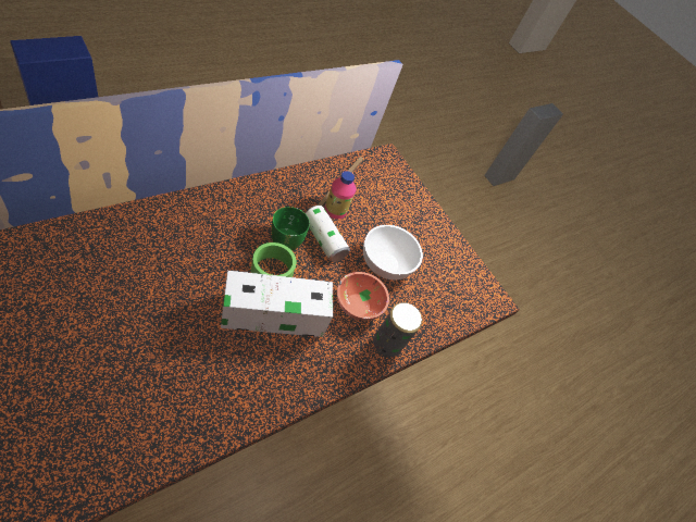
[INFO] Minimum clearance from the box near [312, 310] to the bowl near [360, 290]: 21 mm
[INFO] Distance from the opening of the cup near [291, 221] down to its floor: 67 mm
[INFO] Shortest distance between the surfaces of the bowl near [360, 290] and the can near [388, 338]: 16 mm
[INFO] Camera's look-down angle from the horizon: 52°
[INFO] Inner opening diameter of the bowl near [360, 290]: 105 mm
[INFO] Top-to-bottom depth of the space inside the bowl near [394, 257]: 58 mm
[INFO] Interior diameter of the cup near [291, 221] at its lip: 79 mm
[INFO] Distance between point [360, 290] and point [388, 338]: 159 mm
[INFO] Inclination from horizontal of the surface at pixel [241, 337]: 0°
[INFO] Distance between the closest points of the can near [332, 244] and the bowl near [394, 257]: 31 mm
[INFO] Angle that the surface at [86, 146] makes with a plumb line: 0°
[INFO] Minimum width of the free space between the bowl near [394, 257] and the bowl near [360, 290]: 18 mm
